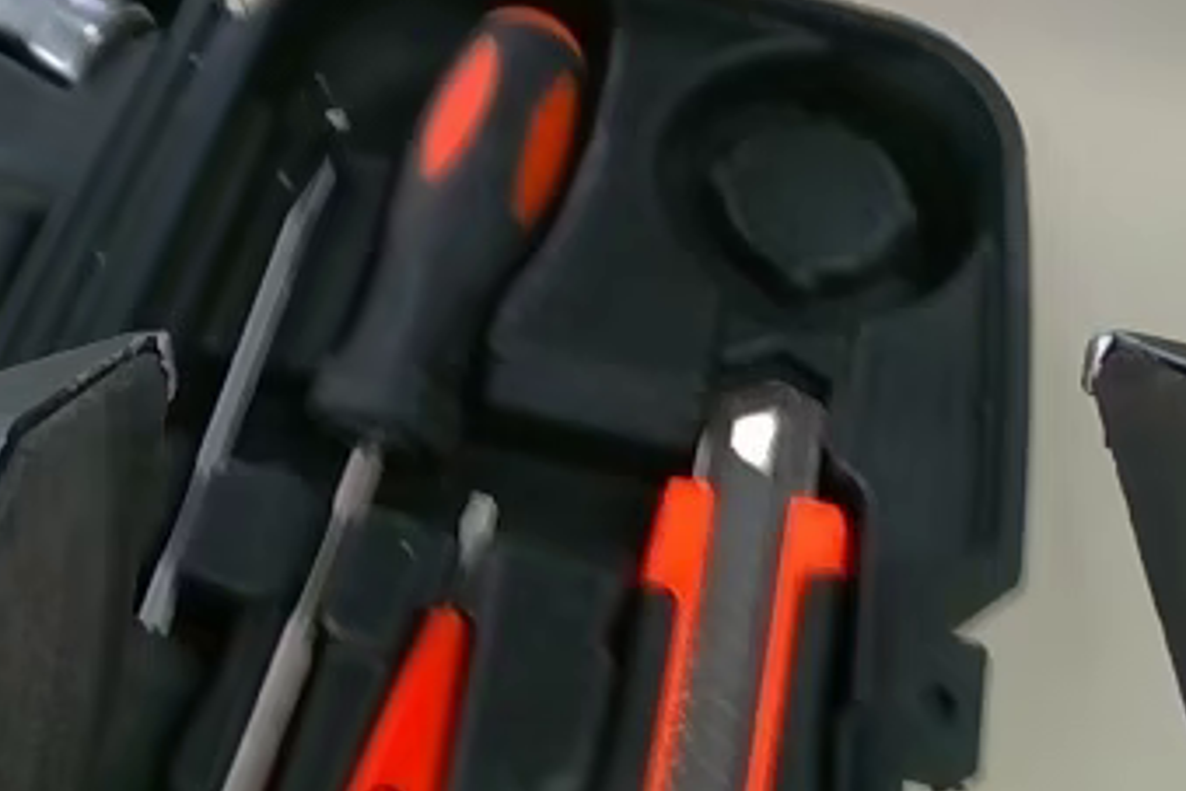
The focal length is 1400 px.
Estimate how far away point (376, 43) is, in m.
0.241
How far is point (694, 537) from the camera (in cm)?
19.8
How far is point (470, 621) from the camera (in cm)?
19.2
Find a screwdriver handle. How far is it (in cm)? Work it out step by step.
Position in the image: (491, 152)
Opposite edges: (391, 200), (520, 255)
Size in pixels = sqrt((520 - 391)**2 + (255 - 200)**2) = 140 px
Physical size ~ 2.2 cm
Distance = focal length * physical size / size in pixels = 1400 * 2.2 / 140 = 22.0 cm
